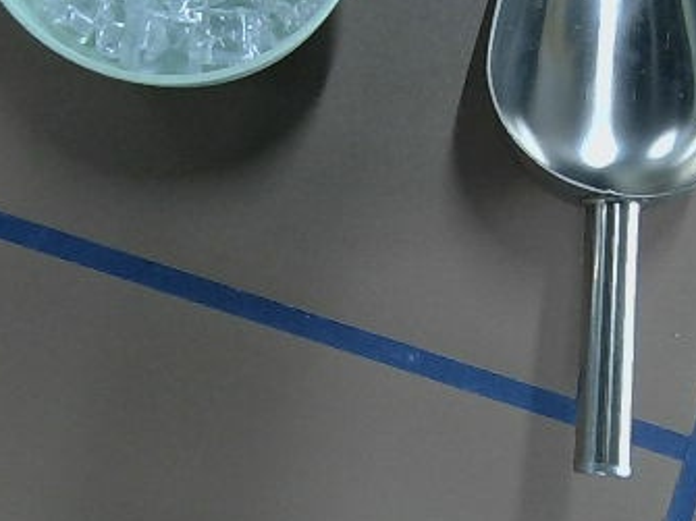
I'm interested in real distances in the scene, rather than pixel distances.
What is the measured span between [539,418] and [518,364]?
0.073ft

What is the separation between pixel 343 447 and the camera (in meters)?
0.367

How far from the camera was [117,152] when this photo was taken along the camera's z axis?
376 mm

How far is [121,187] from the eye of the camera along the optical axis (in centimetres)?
37.5

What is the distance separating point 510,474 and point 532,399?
1.18 inches

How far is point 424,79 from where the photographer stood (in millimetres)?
378

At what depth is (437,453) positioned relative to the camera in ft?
1.202

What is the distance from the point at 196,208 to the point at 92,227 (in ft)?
0.130

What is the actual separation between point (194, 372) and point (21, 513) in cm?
8.2

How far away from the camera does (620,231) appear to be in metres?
0.329

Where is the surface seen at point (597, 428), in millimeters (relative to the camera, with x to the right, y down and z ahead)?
(83, 56, 315)

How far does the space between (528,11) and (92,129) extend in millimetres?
171

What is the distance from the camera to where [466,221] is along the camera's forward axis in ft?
1.225

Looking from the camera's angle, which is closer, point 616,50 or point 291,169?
point 616,50

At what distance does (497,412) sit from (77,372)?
0.160m

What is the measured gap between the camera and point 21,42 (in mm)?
380

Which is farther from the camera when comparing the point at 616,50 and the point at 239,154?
the point at 239,154

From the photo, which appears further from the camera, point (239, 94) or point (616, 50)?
point (239, 94)

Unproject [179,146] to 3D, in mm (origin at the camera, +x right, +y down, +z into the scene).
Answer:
(-64, -44, 376)

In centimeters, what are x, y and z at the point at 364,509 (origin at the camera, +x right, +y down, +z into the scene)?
(0.6, 9.5, 36.5)

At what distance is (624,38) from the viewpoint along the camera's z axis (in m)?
0.354
